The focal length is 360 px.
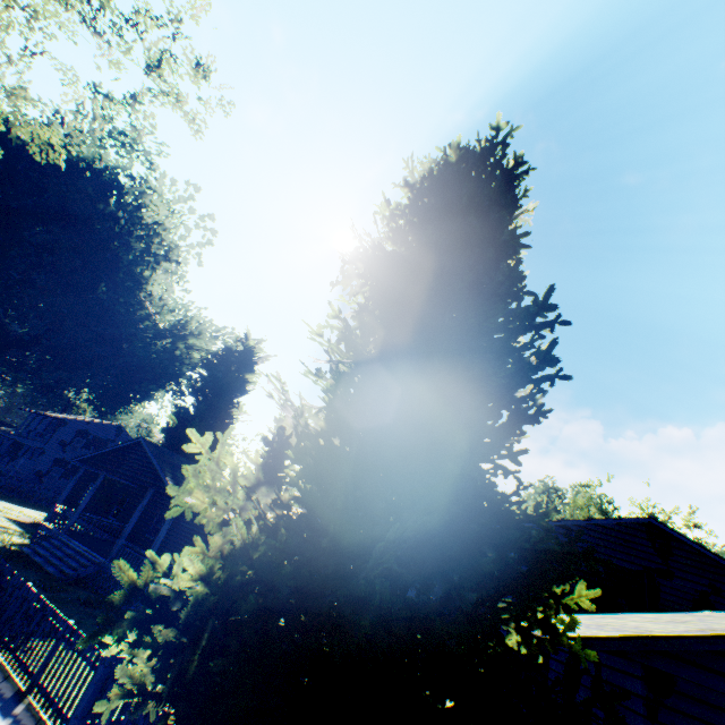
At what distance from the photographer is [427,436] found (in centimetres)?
573

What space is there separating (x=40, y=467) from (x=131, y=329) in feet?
77.3

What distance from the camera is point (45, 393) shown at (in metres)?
29.4

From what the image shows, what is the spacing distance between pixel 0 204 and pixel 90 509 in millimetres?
22336

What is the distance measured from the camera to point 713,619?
28.8 feet

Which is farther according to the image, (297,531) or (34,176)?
(34,176)

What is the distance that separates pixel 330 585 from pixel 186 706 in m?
1.98

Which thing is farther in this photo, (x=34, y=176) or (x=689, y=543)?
(x=34, y=176)

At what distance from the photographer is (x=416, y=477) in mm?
6031

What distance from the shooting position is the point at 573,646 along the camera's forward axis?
536 centimetres

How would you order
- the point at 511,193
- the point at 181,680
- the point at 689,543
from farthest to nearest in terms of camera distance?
the point at 689,543 > the point at 511,193 > the point at 181,680

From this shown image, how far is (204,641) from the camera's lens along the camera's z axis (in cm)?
385

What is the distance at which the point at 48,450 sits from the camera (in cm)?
3909

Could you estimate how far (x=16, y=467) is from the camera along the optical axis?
39.1m

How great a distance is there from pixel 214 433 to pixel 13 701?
25.0 metres

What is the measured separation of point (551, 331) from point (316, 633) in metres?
6.31

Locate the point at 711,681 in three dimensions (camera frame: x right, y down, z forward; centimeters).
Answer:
(579, 528, 600)

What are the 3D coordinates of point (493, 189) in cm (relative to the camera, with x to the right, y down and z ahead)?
(265, -349, 733)

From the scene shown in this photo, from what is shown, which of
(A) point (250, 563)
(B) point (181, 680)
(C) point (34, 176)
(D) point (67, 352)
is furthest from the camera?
(D) point (67, 352)

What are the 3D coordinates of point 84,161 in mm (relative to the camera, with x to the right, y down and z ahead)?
(-20654, -14933, 26922)

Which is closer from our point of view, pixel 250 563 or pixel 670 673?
pixel 250 563

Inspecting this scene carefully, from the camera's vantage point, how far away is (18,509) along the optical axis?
95.2ft

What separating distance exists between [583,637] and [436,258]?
24.3ft
